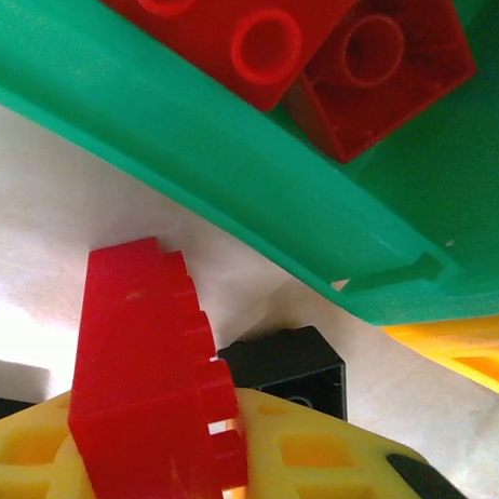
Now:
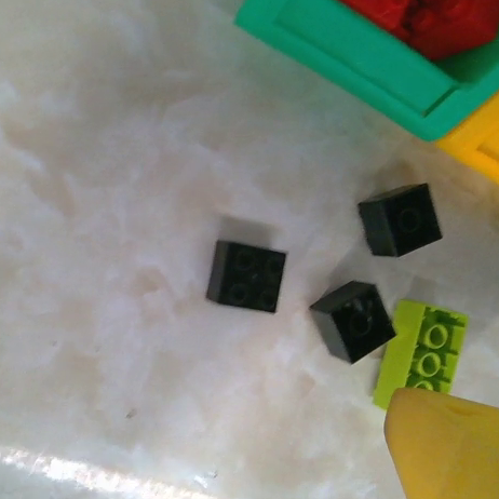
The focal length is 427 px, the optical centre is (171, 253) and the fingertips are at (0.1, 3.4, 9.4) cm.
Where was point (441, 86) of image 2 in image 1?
[393, 251]
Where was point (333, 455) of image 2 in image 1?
out of view
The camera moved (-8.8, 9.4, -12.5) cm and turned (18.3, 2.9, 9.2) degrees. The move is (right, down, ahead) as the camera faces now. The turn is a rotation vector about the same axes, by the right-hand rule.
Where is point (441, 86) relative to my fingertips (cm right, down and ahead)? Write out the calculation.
In image 1: (393, 251)
Lens distortion: small
Without the rotation = (393, 251) rotated by (-18.3, -2.9, -9.2) degrees = (382, 354)
Shift in y = 354 - 86 = 268 px
Pixels from centre = 354 - 253 = 101 px
Depth = (focal length * move down - pixels from centre * move ahead) / shift = (427 * 9.4 - 101 * (-12.5)) / 268 = (4013.8 - (-1262.5)) / 268 = 5276.3 / 268 = 19.7 cm
Right of the camera: about 12.7 cm
Down from the camera: about -7.8 cm
Offset = (right, down, depth) - fingertips = (12.7, -7.8, 19.7) - (0.1, 3.4, 9.4) = (12.6, -11.2, 10.3) cm
Would the fingertips close on that exact spot? no
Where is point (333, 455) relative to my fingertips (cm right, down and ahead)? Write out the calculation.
In image 1: out of view, so can't triangulate
Depth: about 24.5 cm
Right of the camera: about 9.4 cm
Down from the camera: about 11.8 cm
Offset = (right, down, depth) - fingertips = (9.4, 11.8, 24.5) - (0.1, 3.4, 9.4) = (9.3, 8.4, 15.1) cm
Would the fingertips close on that exact spot? no
